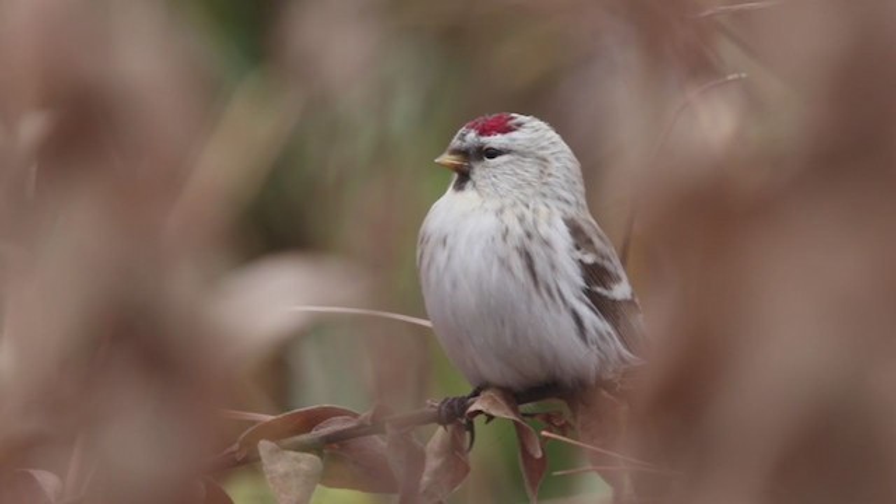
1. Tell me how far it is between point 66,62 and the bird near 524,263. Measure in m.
0.275 metres
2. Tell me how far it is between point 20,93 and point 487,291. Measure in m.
0.256 metres
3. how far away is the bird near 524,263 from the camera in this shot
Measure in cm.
54.3 centimetres
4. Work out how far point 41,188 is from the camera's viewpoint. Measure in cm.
28.5 centimetres
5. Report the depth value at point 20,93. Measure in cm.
28.6 centimetres
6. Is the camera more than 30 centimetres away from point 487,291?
yes
